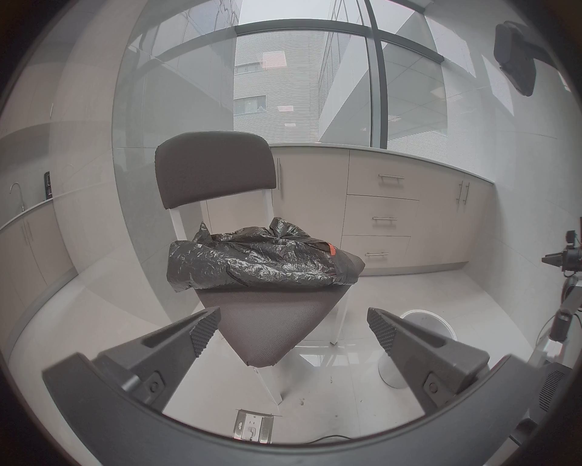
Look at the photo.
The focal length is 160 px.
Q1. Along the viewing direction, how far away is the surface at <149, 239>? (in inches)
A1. Approximately 18.3 inches.

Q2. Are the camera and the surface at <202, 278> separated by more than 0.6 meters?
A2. No.

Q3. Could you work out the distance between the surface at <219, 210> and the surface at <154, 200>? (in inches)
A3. Approximately 14.3 inches.

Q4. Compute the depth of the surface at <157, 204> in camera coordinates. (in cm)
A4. Approximately 49.0 centimeters.

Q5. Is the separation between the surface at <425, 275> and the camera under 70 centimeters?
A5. No.

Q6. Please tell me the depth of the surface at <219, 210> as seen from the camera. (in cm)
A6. Approximately 81.1 centimeters.

